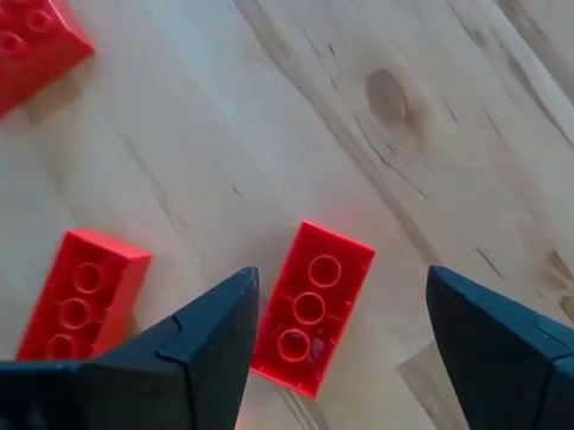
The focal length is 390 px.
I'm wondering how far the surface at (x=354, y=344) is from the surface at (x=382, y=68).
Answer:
Close to 12.5 centimeters.
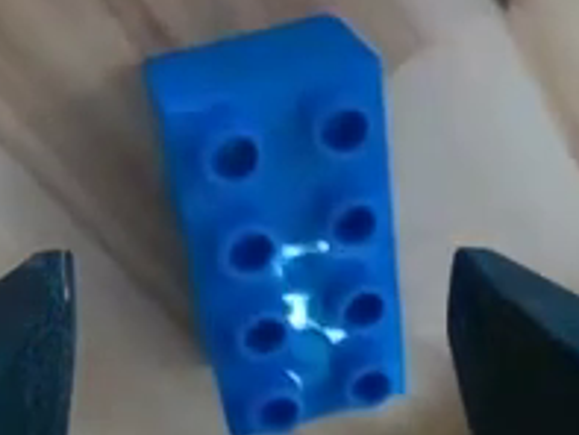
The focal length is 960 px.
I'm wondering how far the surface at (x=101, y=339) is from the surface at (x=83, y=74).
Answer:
Close to 5.0 centimeters.
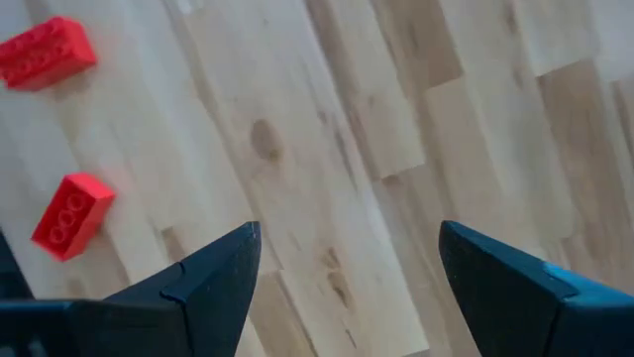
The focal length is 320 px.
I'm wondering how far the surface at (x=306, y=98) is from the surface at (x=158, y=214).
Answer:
Close to 15.3 centimeters.
